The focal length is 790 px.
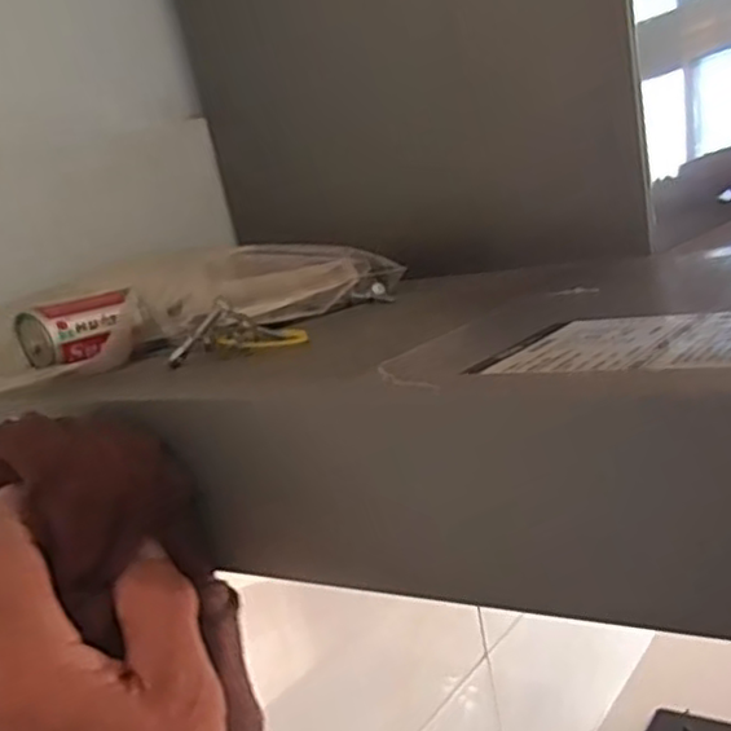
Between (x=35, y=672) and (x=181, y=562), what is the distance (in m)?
0.061

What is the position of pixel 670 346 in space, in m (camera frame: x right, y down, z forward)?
(0.091, -0.006, 0.222)

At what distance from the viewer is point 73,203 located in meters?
0.550

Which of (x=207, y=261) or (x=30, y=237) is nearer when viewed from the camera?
(x=207, y=261)

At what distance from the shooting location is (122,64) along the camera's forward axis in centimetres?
57.0

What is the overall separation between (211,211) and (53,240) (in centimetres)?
11.0

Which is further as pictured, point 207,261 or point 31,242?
point 31,242

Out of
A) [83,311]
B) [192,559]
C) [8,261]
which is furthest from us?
[8,261]

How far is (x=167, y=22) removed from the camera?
59.1 centimetres

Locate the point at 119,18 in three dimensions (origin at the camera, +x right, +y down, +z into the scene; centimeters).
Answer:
(-14.3, -21.2, 56.7)

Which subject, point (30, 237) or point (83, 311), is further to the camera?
point (30, 237)

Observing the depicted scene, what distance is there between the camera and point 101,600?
0.285 m

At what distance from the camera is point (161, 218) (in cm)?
58.4

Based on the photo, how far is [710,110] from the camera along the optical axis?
1376 mm

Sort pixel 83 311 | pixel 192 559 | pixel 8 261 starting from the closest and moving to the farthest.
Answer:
pixel 192 559, pixel 83 311, pixel 8 261

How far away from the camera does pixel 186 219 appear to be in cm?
59.4

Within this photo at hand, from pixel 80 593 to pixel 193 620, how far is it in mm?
37

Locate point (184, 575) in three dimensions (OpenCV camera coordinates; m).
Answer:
(-0.061, 0.077, 0.298)

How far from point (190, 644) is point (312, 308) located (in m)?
0.206

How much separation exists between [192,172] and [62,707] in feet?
1.373

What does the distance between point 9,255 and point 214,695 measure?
33.3 cm

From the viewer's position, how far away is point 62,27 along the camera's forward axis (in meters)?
0.546

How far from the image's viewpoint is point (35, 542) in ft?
0.912
